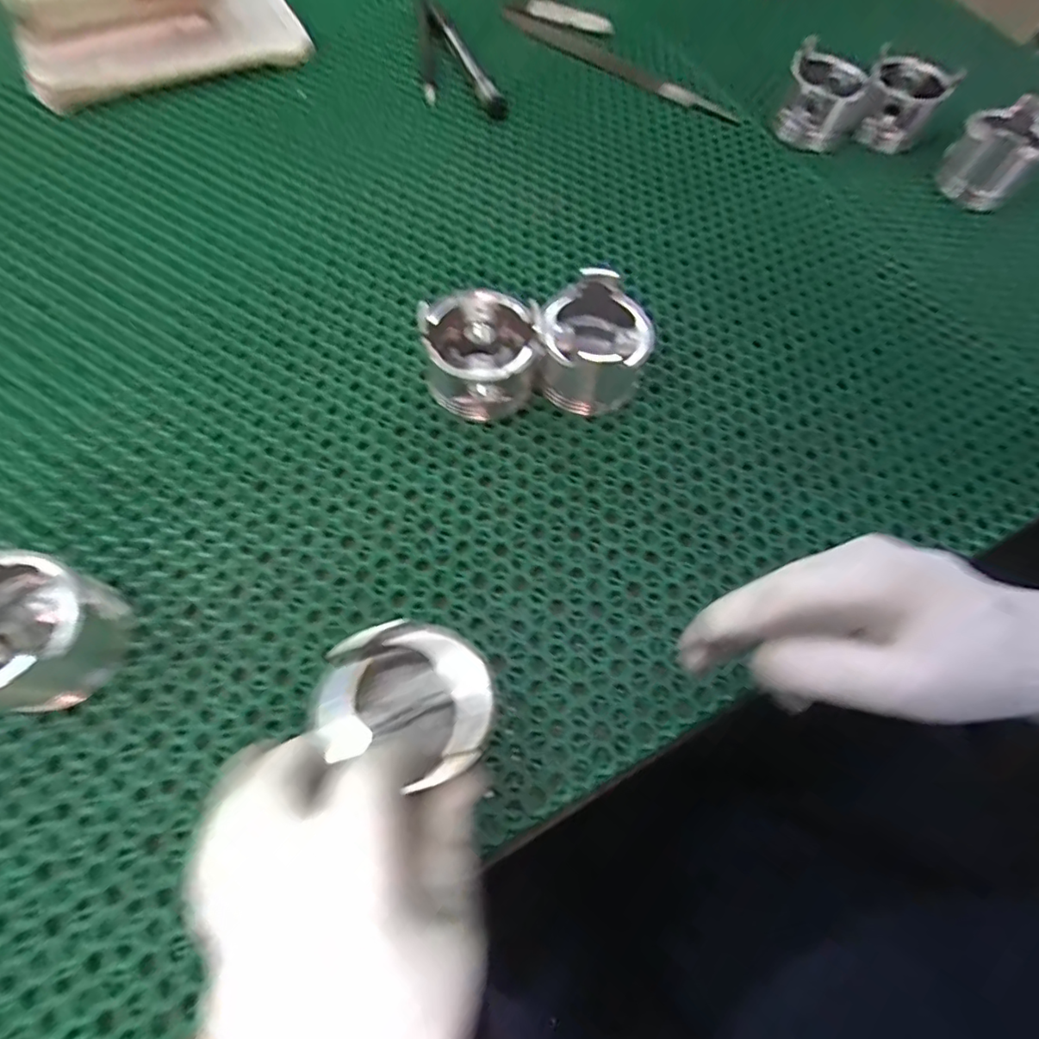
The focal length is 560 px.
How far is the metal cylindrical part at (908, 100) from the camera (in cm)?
47.9
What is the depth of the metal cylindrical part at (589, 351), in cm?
33.0
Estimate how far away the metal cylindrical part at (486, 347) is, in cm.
32.8
